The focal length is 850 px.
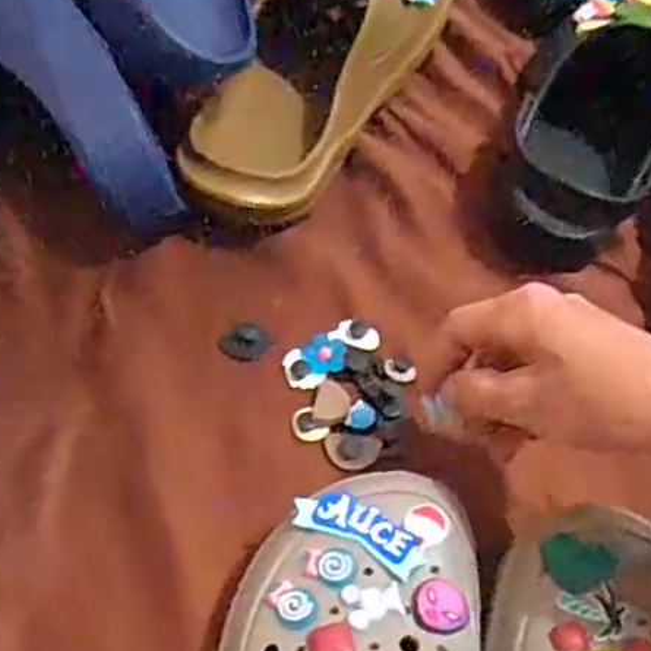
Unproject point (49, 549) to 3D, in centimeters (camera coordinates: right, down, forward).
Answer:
(-14.4, 11.7, 43.4)

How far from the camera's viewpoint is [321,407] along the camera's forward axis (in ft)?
1.551

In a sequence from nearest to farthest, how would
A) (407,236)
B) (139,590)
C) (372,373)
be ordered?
(139,590)
(372,373)
(407,236)

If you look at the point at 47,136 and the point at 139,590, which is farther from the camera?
the point at 47,136

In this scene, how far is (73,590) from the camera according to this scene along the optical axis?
0.421 metres

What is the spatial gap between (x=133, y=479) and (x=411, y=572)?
6.86 inches

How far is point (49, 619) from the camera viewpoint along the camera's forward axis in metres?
0.411

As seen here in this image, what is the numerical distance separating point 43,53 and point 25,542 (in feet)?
0.958

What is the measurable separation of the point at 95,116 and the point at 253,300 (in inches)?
5.75

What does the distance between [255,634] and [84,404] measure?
187 millimetres

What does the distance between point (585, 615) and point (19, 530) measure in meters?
0.285

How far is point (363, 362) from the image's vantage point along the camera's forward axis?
49.4cm

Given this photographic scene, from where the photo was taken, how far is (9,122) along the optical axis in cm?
51.8

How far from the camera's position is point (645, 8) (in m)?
0.614

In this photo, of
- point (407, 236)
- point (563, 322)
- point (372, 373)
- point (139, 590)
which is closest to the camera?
point (563, 322)

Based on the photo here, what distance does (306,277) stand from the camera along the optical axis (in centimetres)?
54.0

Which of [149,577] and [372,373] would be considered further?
[372,373]

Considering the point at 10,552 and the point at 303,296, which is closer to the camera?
the point at 10,552

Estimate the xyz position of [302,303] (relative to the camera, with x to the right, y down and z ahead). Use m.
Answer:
(-0.014, -0.013, 0.525)

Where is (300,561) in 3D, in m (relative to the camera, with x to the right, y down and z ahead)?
(-0.011, 0.104, 0.369)

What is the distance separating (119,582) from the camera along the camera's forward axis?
42.4 centimetres

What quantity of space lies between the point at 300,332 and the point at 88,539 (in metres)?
0.169

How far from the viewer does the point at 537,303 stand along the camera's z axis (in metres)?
0.353
